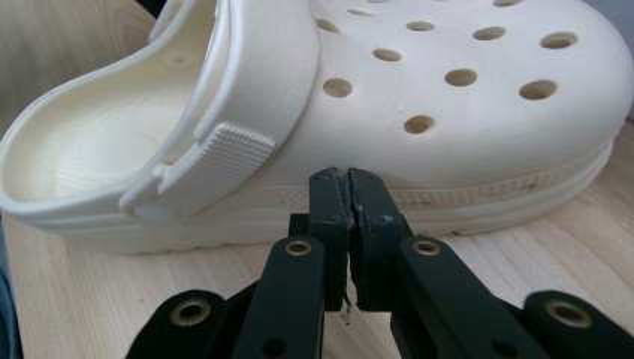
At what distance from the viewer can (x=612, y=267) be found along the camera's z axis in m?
0.128

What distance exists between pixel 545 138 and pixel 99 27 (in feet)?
1.039

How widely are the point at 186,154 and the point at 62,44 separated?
10.33 inches

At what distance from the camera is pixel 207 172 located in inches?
3.71

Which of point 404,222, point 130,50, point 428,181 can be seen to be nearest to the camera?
point 404,222

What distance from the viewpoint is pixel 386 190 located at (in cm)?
8.9

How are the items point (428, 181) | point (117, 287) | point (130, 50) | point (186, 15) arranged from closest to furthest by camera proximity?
point (428, 181) < point (186, 15) < point (117, 287) < point (130, 50)

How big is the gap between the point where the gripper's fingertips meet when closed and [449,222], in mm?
45

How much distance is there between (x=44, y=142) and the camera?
162 millimetres

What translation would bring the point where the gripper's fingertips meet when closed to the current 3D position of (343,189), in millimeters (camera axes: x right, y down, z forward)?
(-1, -3, -14)

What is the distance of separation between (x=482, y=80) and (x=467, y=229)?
5.8 centimetres

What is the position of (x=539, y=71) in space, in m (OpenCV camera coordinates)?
(0.069, -0.033, 0.100)

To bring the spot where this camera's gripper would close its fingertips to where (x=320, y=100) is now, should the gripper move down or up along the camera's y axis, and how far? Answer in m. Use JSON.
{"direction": "up", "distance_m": 0.029}

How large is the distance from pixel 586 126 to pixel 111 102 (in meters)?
0.203

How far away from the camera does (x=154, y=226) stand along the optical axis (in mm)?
139

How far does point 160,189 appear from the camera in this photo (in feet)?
0.329

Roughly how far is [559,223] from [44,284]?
257 millimetres

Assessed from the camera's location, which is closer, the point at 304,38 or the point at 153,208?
the point at 304,38

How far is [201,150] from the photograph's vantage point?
0.089m

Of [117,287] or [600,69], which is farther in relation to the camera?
[117,287]

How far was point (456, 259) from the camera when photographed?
6.8 cm

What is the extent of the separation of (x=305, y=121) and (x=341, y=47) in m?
0.035

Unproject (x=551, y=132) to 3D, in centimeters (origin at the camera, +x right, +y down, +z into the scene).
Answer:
(6.9, -1.4, 9.5)

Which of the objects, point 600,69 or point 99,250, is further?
point 99,250

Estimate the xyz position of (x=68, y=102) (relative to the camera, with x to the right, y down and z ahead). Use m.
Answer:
(-0.127, -0.039, 0.165)

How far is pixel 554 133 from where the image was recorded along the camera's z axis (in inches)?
3.74

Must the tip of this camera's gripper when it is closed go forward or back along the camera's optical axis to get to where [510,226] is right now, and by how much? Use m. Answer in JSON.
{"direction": "forward", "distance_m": 0.022}
